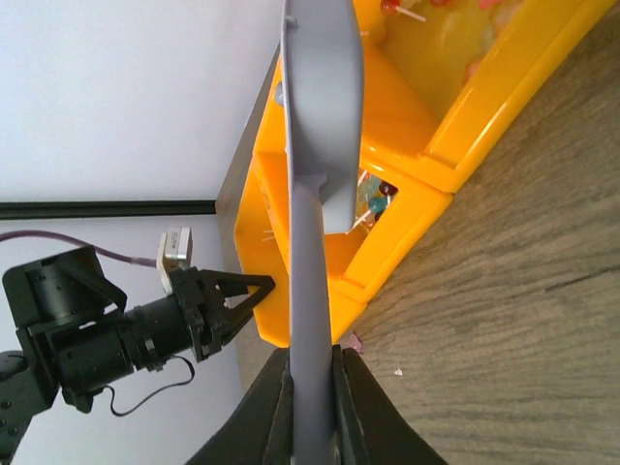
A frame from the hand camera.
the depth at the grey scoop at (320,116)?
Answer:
Depth: 11.6 cm.
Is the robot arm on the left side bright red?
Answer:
No, it's black.
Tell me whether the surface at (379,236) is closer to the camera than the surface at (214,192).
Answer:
yes
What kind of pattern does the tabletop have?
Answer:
It has a streaky wood grain pattern.
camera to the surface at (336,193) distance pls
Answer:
I'd say 13.6 cm.
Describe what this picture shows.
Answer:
A gripper holds a long grey scoop-like tool over orange bins with small colourful items in them, on a wooden surface, while a black robot arm with a gripper is at the left.
